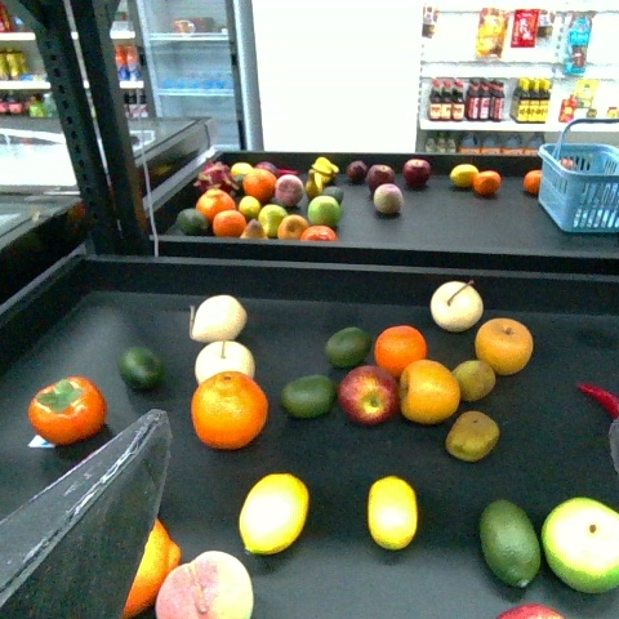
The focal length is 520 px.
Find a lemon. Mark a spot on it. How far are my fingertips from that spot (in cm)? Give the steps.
Where the fingertips would meet: pixel (384, 431), depth ≈ 10.0 cm
Lemon: pixel (274, 512), depth ≈ 52.9 cm
Ahead = object depth - fingertip depth = 52.9 - 10.0 = 42.9 cm
Right of the fingertips ≈ -8.1 cm
Down from the fingertips ≈ 18.1 cm
Distance = sqrt(ahead^2 + right^2 + down^2) = sqrt(42.9^2 + (-8.1)^2 + 18.1^2) = 47.3 cm
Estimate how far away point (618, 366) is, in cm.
81.5
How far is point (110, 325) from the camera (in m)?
0.935
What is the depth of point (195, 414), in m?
0.650
